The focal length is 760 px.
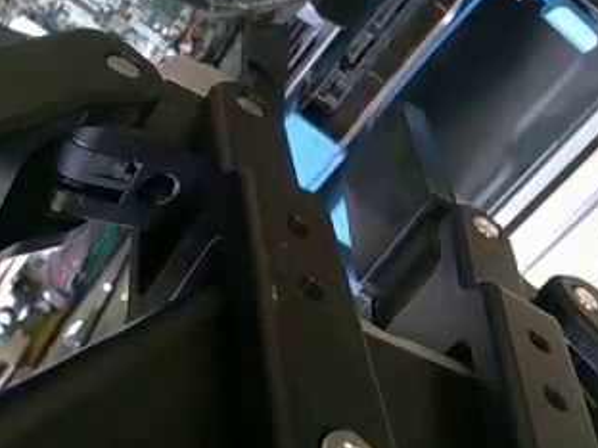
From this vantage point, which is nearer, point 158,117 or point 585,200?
point 158,117

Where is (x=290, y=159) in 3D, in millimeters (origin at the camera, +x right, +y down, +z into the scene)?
(-1, -9, 103)

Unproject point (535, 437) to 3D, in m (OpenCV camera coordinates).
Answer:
(0.024, 0.021, 0.079)

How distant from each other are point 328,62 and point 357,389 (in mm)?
160

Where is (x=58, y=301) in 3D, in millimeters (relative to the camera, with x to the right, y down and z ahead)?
(-106, 34, 341)

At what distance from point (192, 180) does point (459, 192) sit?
0.166 m

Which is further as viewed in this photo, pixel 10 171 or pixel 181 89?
pixel 181 89

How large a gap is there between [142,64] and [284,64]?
3.3 cm

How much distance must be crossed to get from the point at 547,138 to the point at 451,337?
14.2 centimetres

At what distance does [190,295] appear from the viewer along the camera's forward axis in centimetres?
8.6

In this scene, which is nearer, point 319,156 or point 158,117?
point 158,117

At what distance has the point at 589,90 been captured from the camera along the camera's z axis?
0.219 meters

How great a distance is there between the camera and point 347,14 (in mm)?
146

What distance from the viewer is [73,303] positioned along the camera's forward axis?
0.354 m

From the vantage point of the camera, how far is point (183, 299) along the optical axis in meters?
0.085

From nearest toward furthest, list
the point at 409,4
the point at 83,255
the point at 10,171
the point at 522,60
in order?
the point at 10,171 → the point at 409,4 → the point at 522,60 → the point at 83,255

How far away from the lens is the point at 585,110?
8.39 inches

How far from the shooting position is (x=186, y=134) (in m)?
0.107

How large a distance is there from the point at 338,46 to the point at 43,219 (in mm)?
137

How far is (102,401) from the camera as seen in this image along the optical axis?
69 millimetres

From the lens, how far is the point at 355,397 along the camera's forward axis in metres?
0.073

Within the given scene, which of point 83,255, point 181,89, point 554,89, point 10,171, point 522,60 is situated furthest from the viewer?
point 83,255

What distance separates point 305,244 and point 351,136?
145 mm
